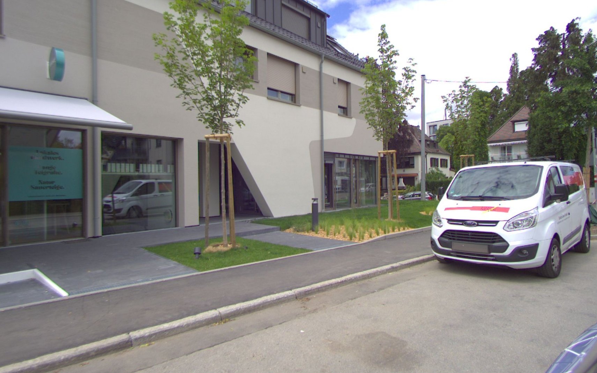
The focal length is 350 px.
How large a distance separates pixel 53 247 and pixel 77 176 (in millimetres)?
2026

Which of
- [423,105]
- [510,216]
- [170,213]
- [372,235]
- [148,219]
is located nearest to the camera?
[510,216]

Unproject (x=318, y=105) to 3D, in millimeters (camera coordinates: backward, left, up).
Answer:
(-15478, -932, 3495)

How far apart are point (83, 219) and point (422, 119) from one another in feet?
69.1

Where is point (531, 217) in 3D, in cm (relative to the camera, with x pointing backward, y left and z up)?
(-556, -371, -48)

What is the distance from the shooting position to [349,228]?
965 cm

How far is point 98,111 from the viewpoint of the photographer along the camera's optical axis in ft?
23.6

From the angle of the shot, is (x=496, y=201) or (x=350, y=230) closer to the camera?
(x=496, y=201)

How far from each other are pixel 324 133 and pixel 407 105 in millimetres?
4473

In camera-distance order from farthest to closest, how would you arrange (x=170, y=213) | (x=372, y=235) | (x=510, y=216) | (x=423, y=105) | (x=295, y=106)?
(x=423, y=105)
(x=295, y=106)
(x=170, y=213)
(x=372, y=235)
(x=510, y=216)

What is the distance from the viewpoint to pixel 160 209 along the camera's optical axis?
466 inches

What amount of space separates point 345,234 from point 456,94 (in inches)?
462

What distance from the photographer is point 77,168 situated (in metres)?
8.70

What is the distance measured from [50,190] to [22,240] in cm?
123

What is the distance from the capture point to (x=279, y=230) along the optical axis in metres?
10.6

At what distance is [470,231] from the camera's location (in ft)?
19.3

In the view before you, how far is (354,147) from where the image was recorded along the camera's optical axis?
1751cm

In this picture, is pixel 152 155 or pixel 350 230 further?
pixel 152 155

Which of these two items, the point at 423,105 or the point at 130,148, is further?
the point at 423,105

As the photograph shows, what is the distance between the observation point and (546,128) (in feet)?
82.1

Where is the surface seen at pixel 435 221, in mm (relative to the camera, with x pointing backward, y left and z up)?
(-6576, -2595, -643)

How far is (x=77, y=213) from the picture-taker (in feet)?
30.6

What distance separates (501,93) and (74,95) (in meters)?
81.4
